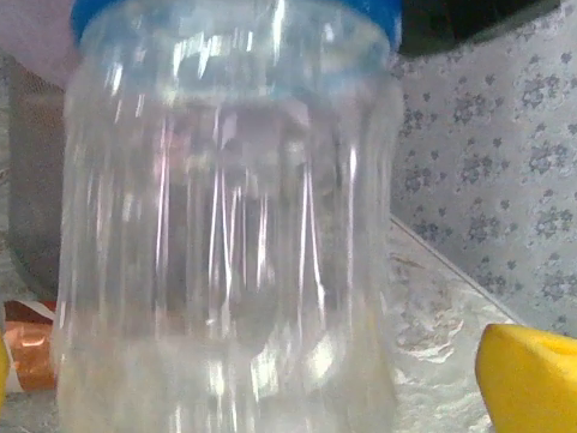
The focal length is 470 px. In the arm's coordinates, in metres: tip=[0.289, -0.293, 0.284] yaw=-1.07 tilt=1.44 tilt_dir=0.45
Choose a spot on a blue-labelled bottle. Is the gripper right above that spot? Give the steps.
Blue-labelled bottle: pixel (233, 113)
Where the gripper would land: below the image
Error right in the image ≈ -0.019 m
Error up in the image ≈ 0.006 m
Image right, in the arm's axes = (cos(yaw), sin(yaw)) = (cos(-1.07), sin(-1.07)) = (0.480, -0.877)
Image up, in the arm's axes = (-sin(yaw), cos(yaw)) = (0.877, 0.480)
Move = error right × image right + error up × image up = -0.019 × (0.480, -0.877) + 0.006 × (0.877, 0.480) = (-0.004, 0.020) m
Target = tip + move = (0.289, -0.293) + (-0.004, 0.020) = (0.285, -0.273) m
Length of the move = √((-0.004)² + 0.020²) = 0.02040 m
Lined up (within 0.02 m)? 0.02040 ≥ 0.02, so no
